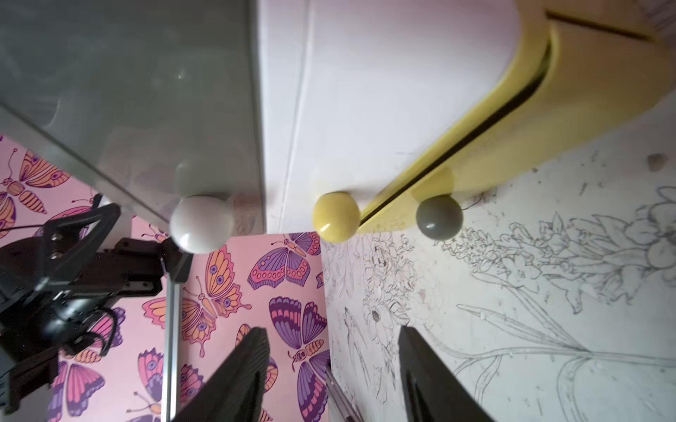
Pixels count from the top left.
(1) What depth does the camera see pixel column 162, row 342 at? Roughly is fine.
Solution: 61 cm
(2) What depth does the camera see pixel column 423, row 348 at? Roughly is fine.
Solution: 8 cm
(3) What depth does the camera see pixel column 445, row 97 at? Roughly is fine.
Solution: 7 cm
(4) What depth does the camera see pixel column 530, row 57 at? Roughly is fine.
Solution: 7 cm
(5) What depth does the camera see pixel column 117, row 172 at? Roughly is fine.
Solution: 9 cm
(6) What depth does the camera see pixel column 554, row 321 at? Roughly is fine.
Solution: 13 cm
